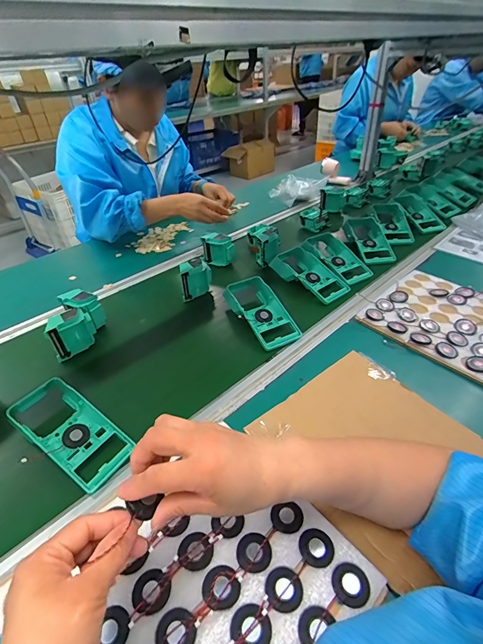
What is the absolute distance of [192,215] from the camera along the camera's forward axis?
976 millimetres

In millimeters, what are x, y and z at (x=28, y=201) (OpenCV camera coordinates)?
(-1463, -831, 2349)

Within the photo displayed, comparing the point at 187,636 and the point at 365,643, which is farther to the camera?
the point at 187,636

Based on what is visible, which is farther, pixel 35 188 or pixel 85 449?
pixel 35 188

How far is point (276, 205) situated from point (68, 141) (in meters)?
0.686

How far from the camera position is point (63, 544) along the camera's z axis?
9.17 inches

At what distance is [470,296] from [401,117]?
1832 mm

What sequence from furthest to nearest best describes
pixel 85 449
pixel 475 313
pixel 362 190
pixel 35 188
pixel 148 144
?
1. pixel 35 188
2. pixel 362 190
3. pixel 148 144
4. pixel 475 313
5. pixel 85 449

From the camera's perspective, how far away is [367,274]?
82.3cm

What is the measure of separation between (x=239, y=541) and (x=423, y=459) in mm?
206

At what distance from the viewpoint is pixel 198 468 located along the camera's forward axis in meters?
0.250

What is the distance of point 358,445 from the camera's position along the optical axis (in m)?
0.334

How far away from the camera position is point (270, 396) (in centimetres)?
54.6

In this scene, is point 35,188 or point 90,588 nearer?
point 90,588

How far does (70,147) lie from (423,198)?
1130mm

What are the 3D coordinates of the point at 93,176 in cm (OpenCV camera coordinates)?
(-41.6, -40.9, 96.0)

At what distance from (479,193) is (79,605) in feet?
5.128

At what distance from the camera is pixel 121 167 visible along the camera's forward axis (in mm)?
1023

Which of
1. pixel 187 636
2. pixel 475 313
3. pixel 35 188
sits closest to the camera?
pixel 187 636

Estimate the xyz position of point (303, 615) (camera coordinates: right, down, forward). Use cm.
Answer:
(5.5, 25.8, 30.0)

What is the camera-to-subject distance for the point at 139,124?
0.987 m

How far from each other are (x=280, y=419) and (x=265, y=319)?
243 millimetres

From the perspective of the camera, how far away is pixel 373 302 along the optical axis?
2.327 feet
